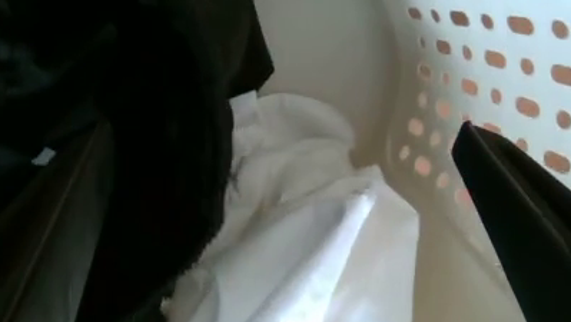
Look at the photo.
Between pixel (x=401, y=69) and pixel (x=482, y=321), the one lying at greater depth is pixel (x=401, y=69).
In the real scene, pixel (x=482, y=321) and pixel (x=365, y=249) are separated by 0.131 m, point to point.
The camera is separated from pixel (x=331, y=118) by 0.530 m.
